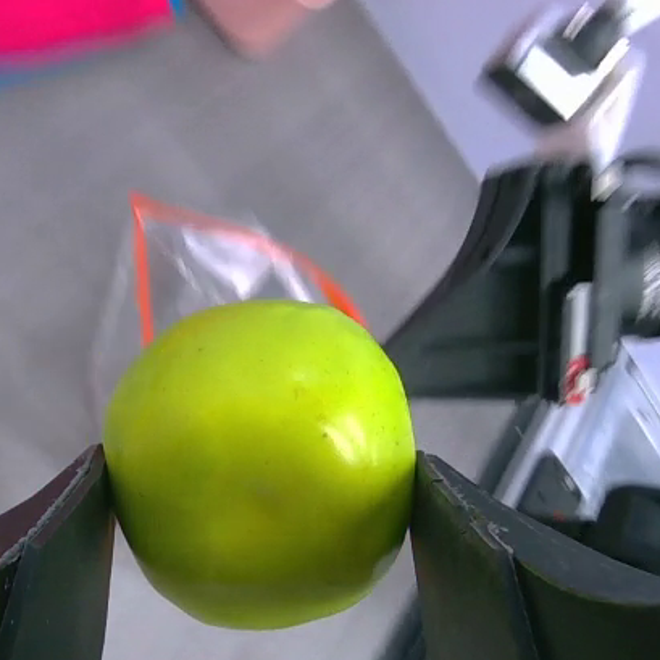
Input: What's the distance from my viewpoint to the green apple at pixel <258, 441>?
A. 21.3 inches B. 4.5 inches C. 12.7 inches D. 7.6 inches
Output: B
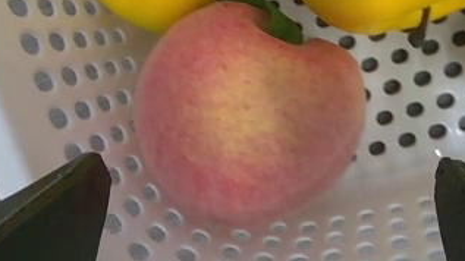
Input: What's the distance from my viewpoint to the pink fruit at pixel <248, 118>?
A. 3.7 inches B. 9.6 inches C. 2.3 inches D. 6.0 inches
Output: D
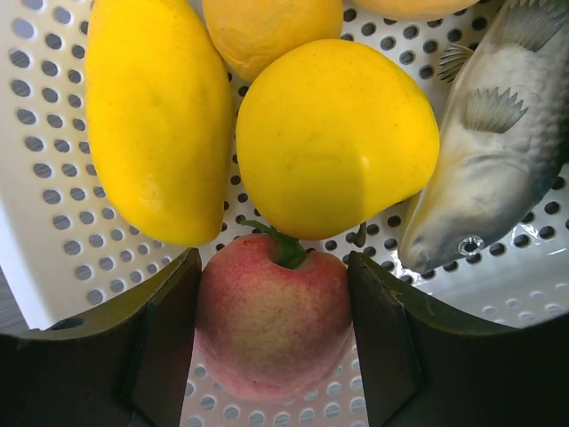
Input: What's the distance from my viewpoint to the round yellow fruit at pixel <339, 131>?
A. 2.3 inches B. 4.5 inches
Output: B
